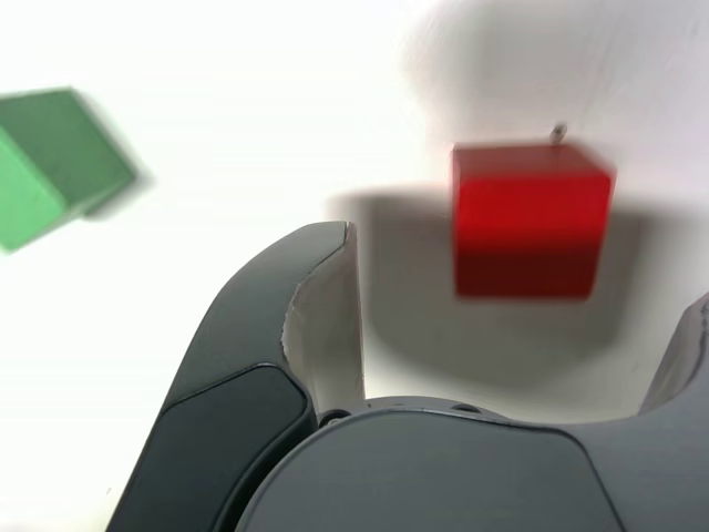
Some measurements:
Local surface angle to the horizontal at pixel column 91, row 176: 90 degrees
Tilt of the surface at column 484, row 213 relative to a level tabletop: 3 degrees
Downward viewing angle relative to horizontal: 61 degrees
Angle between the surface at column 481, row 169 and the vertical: 0 degrees
